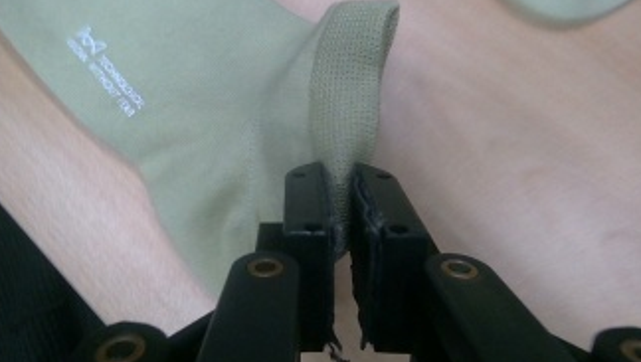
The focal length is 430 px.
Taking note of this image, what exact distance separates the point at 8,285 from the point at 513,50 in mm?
202

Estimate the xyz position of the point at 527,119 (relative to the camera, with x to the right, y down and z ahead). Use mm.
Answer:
(68, -20, 146)

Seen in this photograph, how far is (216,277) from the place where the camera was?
121 mm

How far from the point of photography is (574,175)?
143 millimetres

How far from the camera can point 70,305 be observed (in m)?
0.153

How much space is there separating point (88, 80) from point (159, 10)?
0.035 meters

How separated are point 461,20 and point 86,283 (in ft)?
0.505

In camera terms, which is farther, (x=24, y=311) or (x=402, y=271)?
(x=24, y=311)

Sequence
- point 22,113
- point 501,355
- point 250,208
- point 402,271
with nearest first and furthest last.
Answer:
point 501,355
point 402,271
point 250,208
point 22,113

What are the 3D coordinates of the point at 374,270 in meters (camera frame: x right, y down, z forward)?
(0.010, 0.016, 0.078)

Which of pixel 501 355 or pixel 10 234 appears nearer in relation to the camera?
pixel 501 355

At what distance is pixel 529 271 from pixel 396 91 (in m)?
0.070

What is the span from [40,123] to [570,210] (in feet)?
0.585

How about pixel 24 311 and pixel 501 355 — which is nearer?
pixel 501 355

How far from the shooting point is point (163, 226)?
0.435ft

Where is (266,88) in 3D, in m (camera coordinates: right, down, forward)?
(-0.017, -0.029, 0.133)

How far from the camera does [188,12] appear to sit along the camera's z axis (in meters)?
0.150

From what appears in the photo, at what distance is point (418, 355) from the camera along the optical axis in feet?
0.252

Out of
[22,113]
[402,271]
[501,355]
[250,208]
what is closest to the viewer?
[501,355]

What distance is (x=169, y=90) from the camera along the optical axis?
5.54 inches

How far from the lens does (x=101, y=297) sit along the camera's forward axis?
0.130 meters

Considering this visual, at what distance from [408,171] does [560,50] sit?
69mm

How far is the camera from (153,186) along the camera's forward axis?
135 mm
